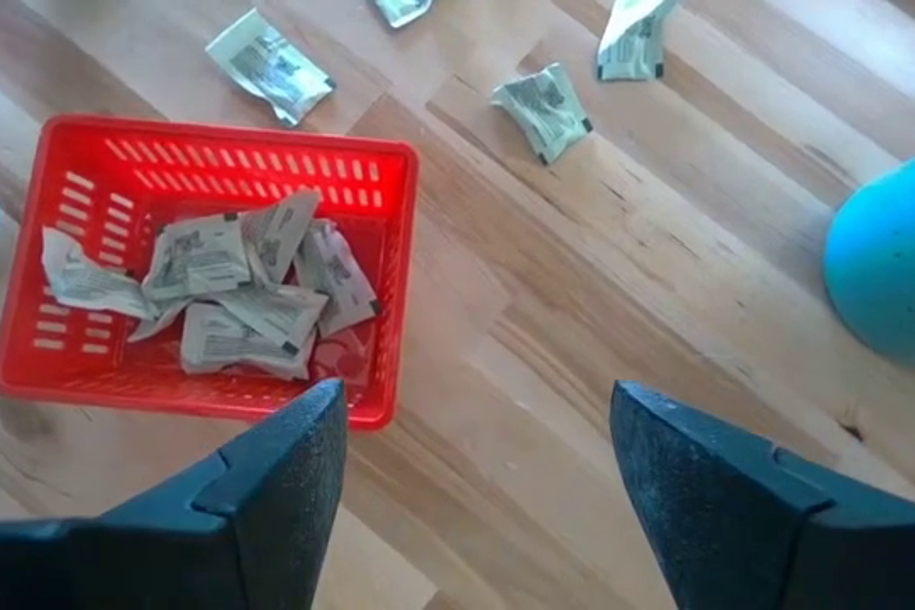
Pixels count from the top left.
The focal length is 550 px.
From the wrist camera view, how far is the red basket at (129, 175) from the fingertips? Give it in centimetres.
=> 22.5 centimetres.
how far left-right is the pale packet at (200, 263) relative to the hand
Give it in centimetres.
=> 11.9 centimetres to the left.
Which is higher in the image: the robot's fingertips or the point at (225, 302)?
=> The point at (225, 302).
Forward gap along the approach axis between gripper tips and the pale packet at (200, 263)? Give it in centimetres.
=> 14.9 centimetres.
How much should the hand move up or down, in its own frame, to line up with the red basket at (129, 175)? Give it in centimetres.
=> 2.3 centimetres up.
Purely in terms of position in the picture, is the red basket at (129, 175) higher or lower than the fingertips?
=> Higher.
